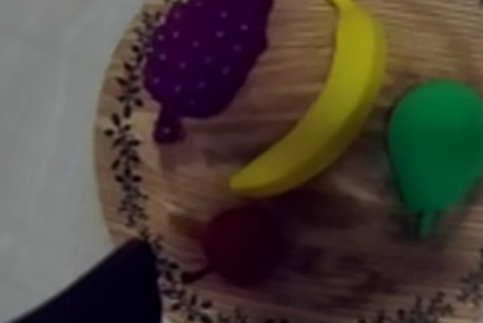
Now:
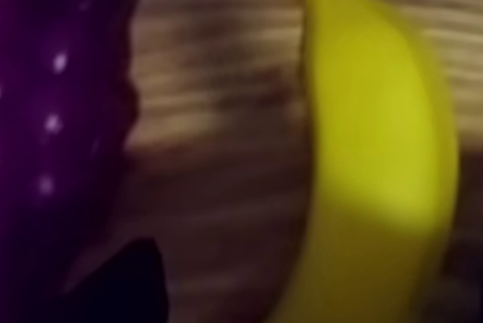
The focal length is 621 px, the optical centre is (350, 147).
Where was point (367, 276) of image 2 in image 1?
[347, 88]
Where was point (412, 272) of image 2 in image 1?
[363, 88]
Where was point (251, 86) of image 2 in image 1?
[313, 41]
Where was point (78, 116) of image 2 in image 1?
[252, 28]
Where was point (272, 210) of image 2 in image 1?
[315, 88]
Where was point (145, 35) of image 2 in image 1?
[273, 19]
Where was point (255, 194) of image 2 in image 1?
[309, 81]
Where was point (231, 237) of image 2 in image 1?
[297, 98]
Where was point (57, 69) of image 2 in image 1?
[248, 11]
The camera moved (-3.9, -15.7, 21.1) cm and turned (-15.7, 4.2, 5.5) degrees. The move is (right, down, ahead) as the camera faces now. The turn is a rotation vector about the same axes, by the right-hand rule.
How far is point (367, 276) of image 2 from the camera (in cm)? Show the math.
In image 1: (347, 88)
Lens distortion: small
Without the rotation = (347, 88) rotated by (15.7, -4.2, -5.5) degrees = (285, -90)
Shift in y = -90 - 276 = -366 px
Pixels from centre = -90 - 147 = -237 px
Depth = (focal length * move down - pixels from centre * move ahead) / shift = (621 * (-15.7) - (-237) * 21.1) / (-366) = (-9749.7 - (-5000.7)) / (-366) = -4749 / (-366) = 13.0 cm
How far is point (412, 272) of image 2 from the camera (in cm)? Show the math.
In image 1: (363, 88)
Lens distortion: small
Without the rotation = (363, 88) rotated by (15.7, -4.2, -5.5) degrees = (302, -92)
Shift in y = -92 - 272 = -364 px
Pixels from centre = -92 - 147 = -239 px
Depth = (focal length * move down - pixels from centre * move ahead) / shift = (621 * (-15.7) - (-239) * 21.1) / (-364) = (-9749.7 - (-5042.9)) / (-364) = -4706.8 / (-364) = 12.9 cm
